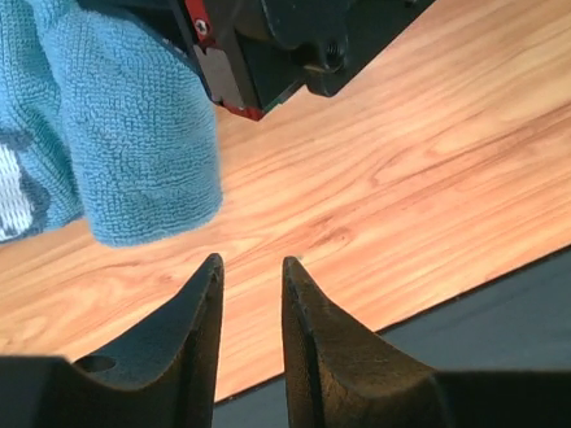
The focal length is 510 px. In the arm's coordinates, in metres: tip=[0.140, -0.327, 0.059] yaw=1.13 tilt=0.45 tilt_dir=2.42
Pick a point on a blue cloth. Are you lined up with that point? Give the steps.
Blue cloth: at (3, 112)
Going straight down, the gripper lands at: (235, 202)
Offset right in the picture ≈ -0.070 m
Offset up in the picture ≈ 0.043 m
Picture right, in the arm's axes = (cos(yaw), sin(yaw)) = (cos(1.13), sin(1.13)) = (0.427, 0.904)
Picture up, in the arm's axes = (-sin(yaw), cos(yaw)) = (-0.904, 0.427)
Move = offset right × picture right + offset up × picture up = -0.070 × (0.427, 0.904) + 0.043 × (-0.904, 0.427) = (-0.069, -0.045) m
New position = tip + move = (0.140, -0.327) + (-0.069, -0.045) = (0.071, -0.372) m
Distance to move = √((-0.069)² + (-0.045)²) = 0.082 m
Lined up (within 0.02 m)? 0.082 ≥ 0.02, so no
